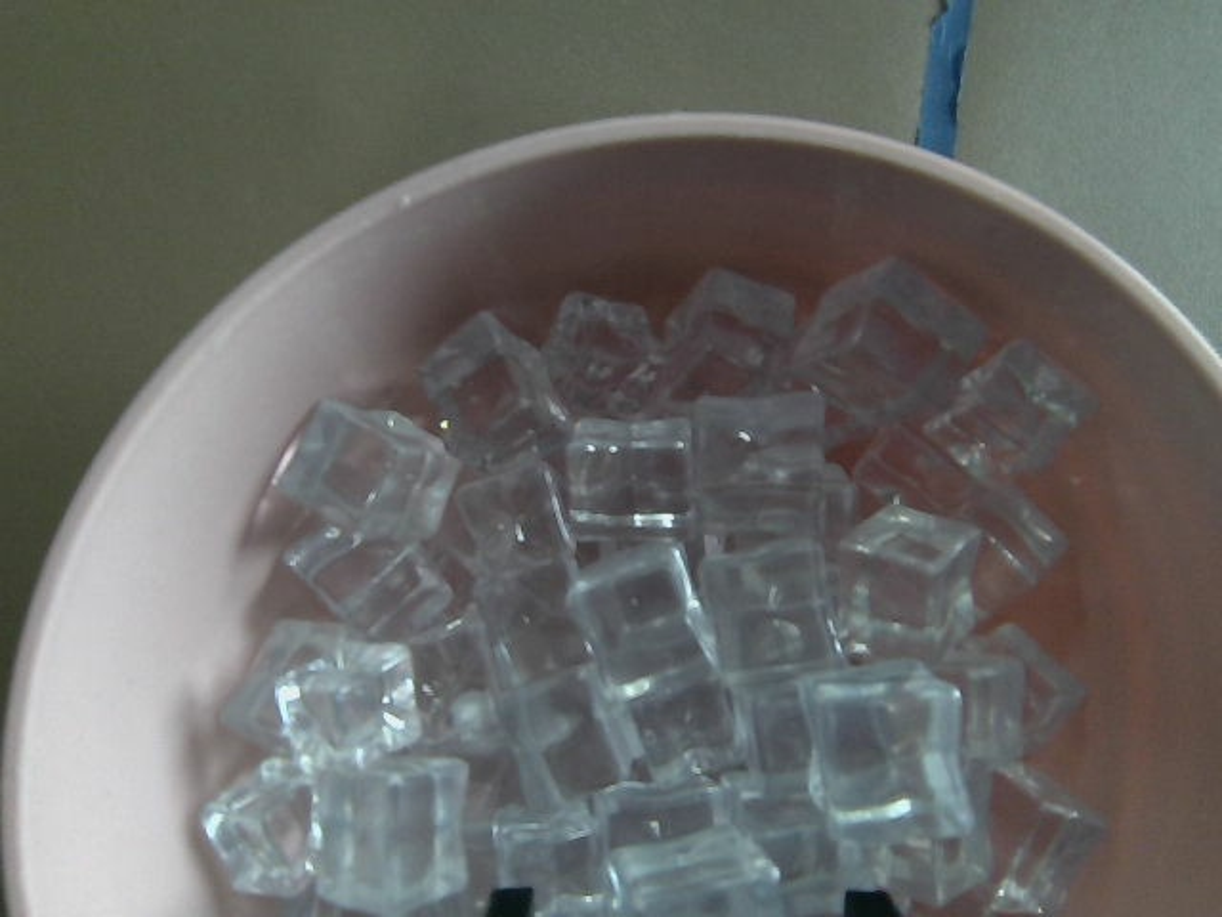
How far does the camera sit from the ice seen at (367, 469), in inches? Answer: 6.5
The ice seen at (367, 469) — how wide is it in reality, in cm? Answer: 2.9
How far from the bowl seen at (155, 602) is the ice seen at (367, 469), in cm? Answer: 4.2
